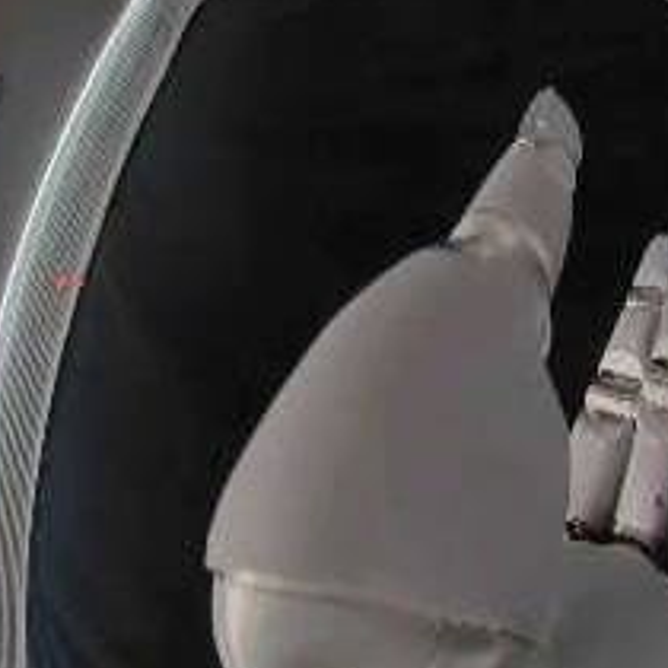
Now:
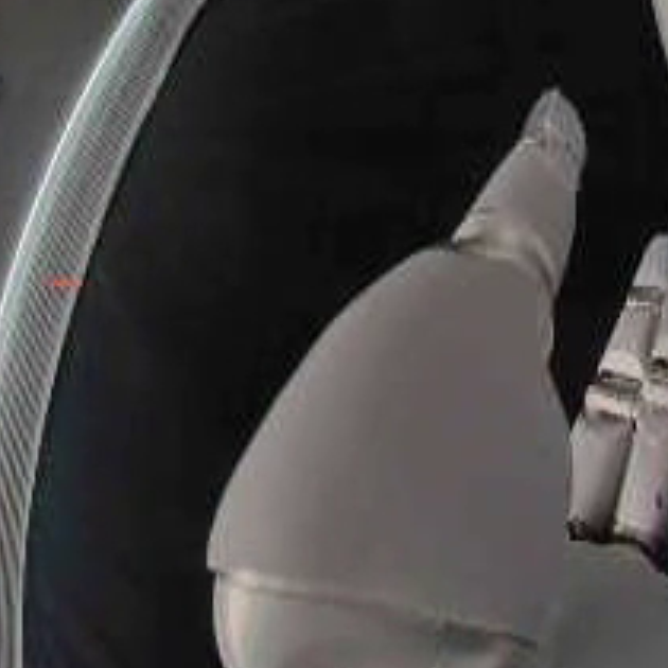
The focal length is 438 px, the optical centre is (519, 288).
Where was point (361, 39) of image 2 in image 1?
[359, 35]
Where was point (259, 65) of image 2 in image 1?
[258, 62]
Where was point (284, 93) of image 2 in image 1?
[283, 90]
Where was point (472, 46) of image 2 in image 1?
[471, 40]
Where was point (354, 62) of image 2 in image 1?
[353, 57]
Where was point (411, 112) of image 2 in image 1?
[411, 107]
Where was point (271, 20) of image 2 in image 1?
[270, 17]
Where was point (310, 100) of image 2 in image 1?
[309, 96]
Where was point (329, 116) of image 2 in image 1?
[328, 111]
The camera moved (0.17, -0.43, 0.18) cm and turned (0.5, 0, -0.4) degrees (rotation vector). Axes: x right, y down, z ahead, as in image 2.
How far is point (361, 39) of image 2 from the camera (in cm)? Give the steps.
In image 1: (359, 35)
Lens distortion: too large to triangulate
Depth by eye ~ 112.7 cm
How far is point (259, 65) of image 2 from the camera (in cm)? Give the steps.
In image 1: (258, 62)
Lens distortion: too large to triangulate
Depth by eye ~ 118.1 cm
